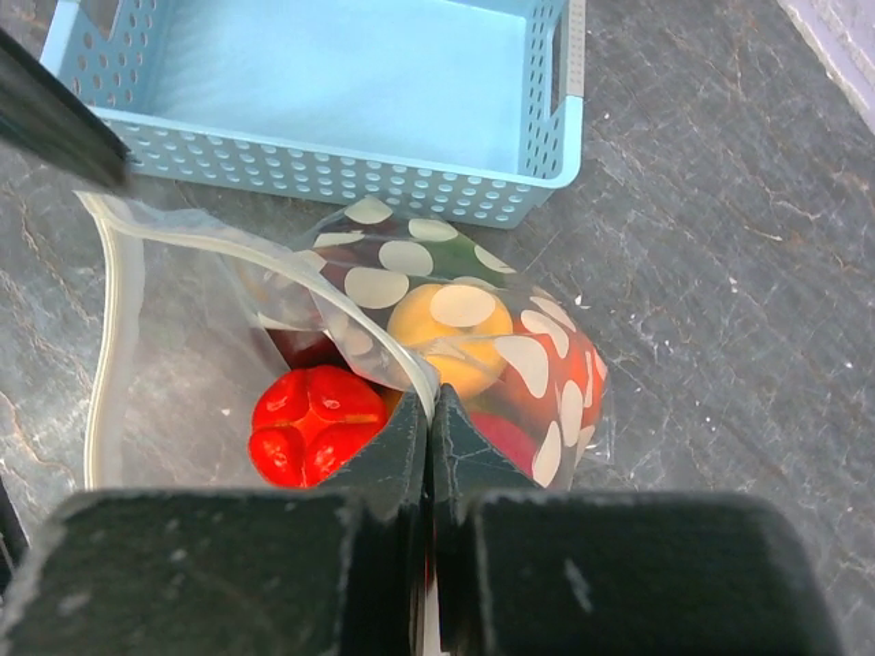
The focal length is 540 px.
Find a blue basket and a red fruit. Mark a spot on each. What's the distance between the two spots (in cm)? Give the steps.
Blue basket: at (427, 105), depth ≈ 39.7 cm
Red fruit: at (509, 438), depth ≈ 19.5 cm
Offset in the image plane ≈ 21.0 cm
Depth offset = 39.7 − 19.5 = 20.2 cm
Distance = √(offset in the image plane² + depth offset²) = √(21.0² + 20.2²) = 29.1 cm
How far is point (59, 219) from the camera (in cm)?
33.8
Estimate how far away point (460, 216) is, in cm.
36.9
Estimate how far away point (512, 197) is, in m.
0.33
